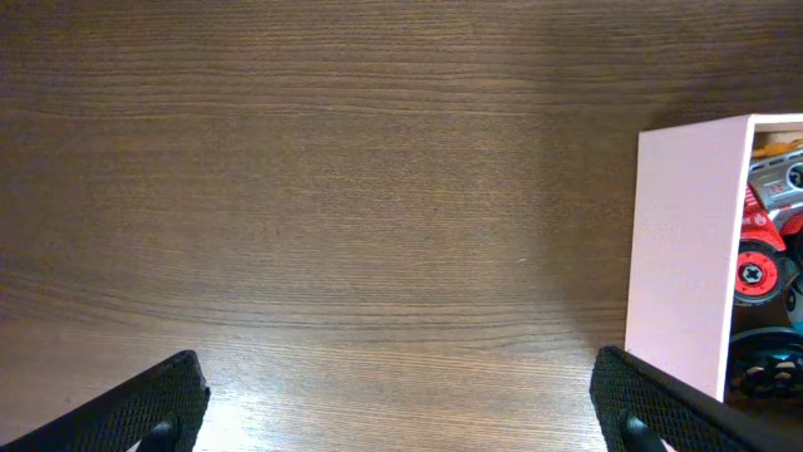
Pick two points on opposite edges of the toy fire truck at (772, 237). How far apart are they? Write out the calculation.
Physical span ≈ 8.2 cm
Edge pixels: (766, 302), (781, 154)
Apparent span = √((781 - 766)² + (302 - 154)²) = 149 px
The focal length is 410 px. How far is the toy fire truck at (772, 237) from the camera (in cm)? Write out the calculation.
Depth = focal length × physical span / apparent span = 410 × 8.2 / 149 = 22.6 cm
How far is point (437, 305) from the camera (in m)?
0.303
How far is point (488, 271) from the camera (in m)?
0.294
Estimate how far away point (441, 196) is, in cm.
29.1
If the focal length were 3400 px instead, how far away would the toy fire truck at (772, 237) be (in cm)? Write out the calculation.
Depth = focal length × physical span / apparent span = 3400 × 8.2 / 149 = 187.1 cm
